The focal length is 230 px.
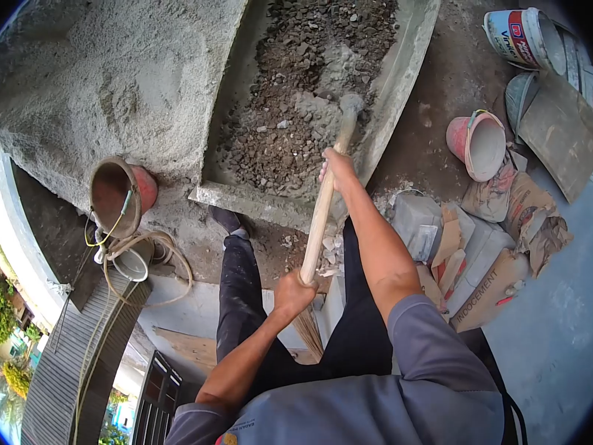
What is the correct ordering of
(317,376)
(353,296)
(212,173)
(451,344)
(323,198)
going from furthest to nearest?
(212,173) → (353,296) → (323,198) → (317,376) → (451,344)

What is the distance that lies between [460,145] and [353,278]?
0.678m

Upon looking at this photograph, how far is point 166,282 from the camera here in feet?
4.191

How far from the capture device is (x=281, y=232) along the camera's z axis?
108.3cm

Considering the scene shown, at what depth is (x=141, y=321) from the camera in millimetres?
1621

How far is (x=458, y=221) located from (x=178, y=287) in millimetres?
1594

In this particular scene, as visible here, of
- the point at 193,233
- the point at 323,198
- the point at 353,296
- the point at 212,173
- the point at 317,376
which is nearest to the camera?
the point at 317,376

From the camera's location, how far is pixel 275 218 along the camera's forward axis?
2.288 feet

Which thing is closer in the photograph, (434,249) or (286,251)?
(434,249)

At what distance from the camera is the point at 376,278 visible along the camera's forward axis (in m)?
0.384

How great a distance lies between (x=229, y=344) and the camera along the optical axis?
0.511m

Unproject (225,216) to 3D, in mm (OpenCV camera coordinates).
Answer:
(-296, -26, 921)

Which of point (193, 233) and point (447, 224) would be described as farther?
point (193, 233)

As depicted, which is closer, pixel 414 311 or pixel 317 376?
pixel 414 311

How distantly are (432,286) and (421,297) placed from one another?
0.698m

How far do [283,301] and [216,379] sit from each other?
214mm

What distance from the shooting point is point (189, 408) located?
250 millimetres

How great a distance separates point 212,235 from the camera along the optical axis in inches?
42.07

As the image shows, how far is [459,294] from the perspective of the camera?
994 millimetres

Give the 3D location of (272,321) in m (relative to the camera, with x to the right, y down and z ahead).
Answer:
(-0.049, 0.202, 0.433)

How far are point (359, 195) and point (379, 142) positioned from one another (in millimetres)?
241

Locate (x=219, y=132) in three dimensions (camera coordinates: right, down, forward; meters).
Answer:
(-0.239, -0.285, 0.646)

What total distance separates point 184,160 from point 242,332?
22.60 inches
